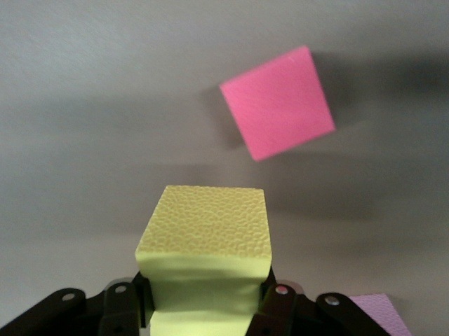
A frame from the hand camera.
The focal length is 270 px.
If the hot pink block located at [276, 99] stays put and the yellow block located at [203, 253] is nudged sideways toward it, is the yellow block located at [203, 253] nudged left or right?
right
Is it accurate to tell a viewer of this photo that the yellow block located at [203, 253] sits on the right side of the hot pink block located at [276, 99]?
no
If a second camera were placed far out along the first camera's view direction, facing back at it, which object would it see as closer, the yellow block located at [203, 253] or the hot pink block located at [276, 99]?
the hot pink block
